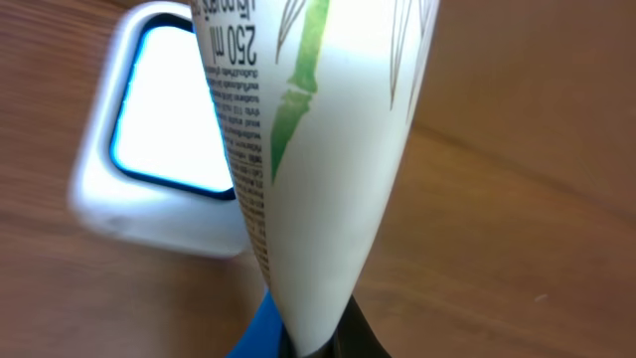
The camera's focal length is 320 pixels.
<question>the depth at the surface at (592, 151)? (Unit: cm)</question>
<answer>Maybe 33.8 centimetres.</answer>
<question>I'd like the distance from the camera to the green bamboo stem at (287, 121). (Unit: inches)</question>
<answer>Looks like 2.2 inches.</answer>
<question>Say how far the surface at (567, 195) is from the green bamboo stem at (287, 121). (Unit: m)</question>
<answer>Best guess: 0.408 metres.</answer>
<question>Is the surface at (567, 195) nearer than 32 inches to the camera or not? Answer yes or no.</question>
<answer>Yes</answer>
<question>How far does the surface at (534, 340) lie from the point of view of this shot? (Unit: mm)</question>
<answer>Close to 281 millimetres.</answer>
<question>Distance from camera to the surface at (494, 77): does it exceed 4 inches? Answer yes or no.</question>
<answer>Yes</answer>
